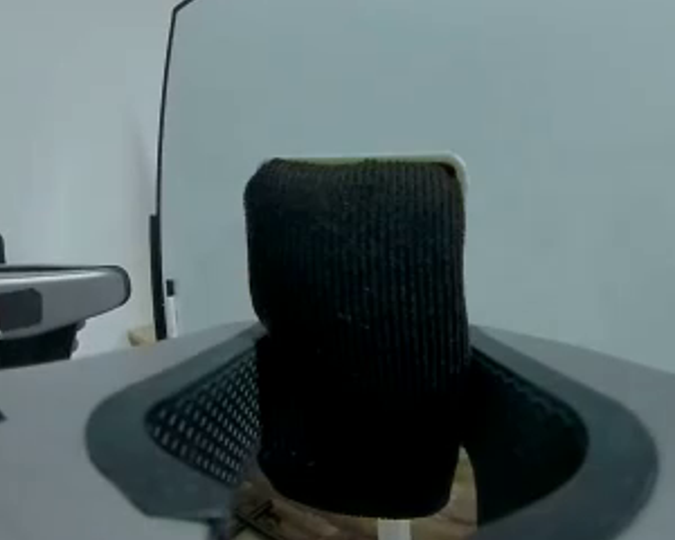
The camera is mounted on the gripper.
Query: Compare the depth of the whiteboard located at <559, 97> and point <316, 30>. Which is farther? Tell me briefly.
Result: Point <316, 30> is the more distant one.
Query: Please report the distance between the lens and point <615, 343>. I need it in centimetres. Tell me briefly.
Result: Roughly 33 centimetres from the viewpoint.
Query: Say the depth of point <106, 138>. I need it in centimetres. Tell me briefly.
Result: Depth: 101 centimetres.
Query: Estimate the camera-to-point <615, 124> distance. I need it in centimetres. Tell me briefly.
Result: It's roughly 28 centimetres from the lens.
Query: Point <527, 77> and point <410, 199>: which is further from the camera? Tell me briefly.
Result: Looks like point <527, 77>.
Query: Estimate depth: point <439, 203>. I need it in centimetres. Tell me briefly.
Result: It's roughly 9 centimetres from the lens.
